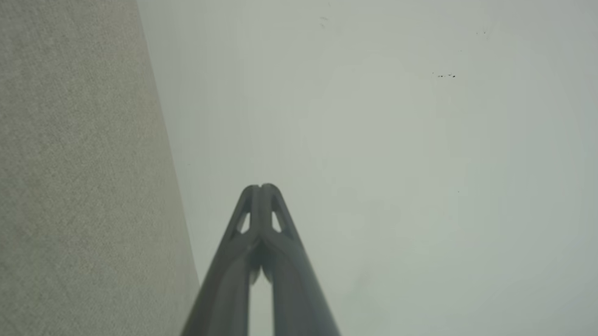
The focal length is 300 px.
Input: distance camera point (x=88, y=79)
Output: approximately 20.3cm
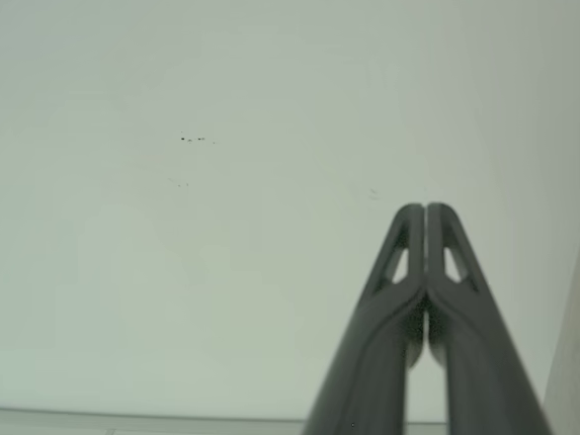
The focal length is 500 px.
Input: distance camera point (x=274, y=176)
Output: approximately 64.2cm
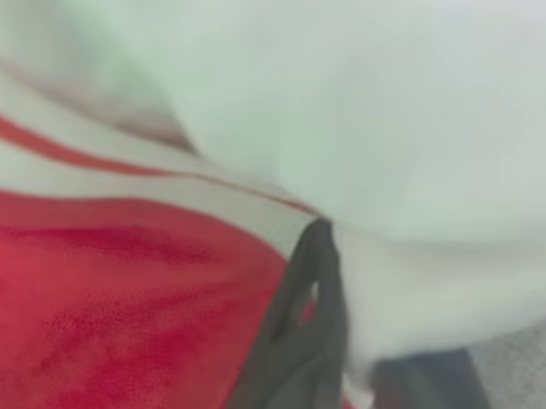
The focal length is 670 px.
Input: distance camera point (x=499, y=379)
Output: approximately 12.0cm
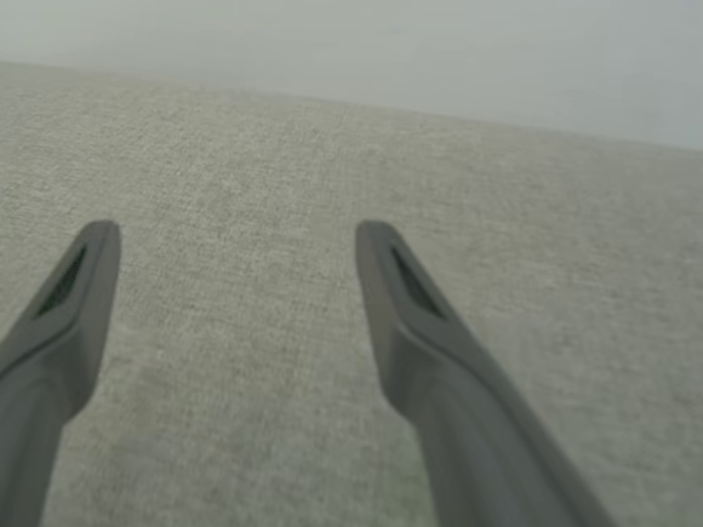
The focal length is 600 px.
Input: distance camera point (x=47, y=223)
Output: approximately 16.8cm
